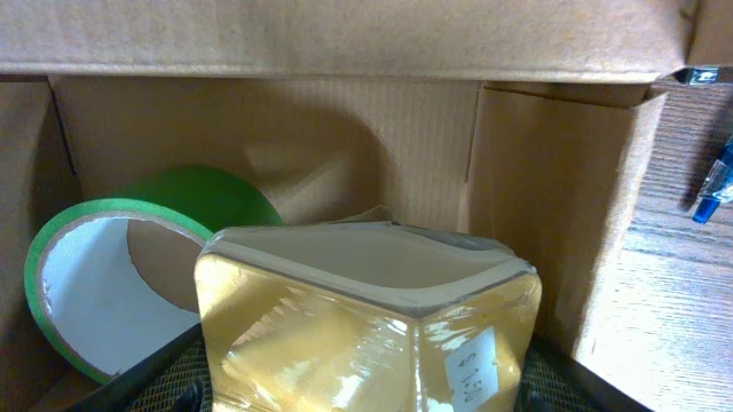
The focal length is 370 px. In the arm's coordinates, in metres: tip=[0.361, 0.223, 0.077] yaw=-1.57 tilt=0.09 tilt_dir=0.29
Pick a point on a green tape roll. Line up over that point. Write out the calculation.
Green tape roll: pixel (108, 321)
Where the gripper would land: (368, 218)
Offset right in the picture ≈ -0.114 m
Offset up in the picture ≈ -0.039 m
Picture right, in the arm's axes = (cos(yaw), sin(yaw)) = (cos(-1.57), sin(-1.57)) = (0.001, -1.000)
Picture up, in the arm's axes = (-sin(yaw), cos(yaw)) = (1.000, 0.001)
Move = offset right * picture right + offset up * picture up = -0.114 * (0.001, -1.000) + (-0.039) * (1.000, 0.001) = (-0.039, 0.114) m
Goal = tip + move = (0.361, 0.223) + (-0.039, 0.114) = (0.322, 0.337) m
Distance to move = sqrt((-0.039)^2 + 0.114^2) = 0.120 m
Lined up already (within 0.02 m)? 0.120 >= 0.02, so no
